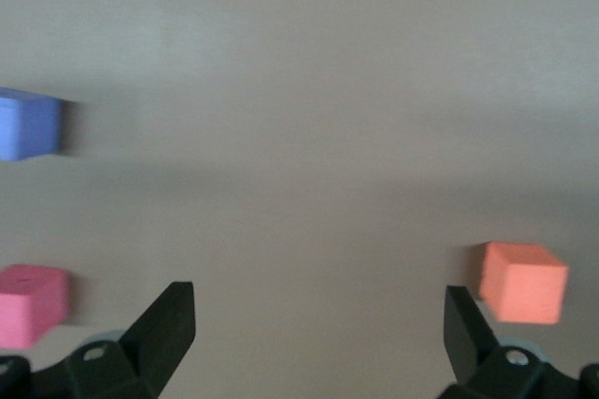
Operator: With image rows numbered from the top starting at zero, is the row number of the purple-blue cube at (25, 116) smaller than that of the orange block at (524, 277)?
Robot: yes
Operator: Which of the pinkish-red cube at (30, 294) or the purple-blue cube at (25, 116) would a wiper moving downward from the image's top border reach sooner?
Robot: the purple-blue cube
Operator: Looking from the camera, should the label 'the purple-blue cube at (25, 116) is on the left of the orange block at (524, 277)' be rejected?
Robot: no
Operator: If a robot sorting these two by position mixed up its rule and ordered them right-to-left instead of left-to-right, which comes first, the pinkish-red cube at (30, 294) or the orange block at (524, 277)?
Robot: the orange block
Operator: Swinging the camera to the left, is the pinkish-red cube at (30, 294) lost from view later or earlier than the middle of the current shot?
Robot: later
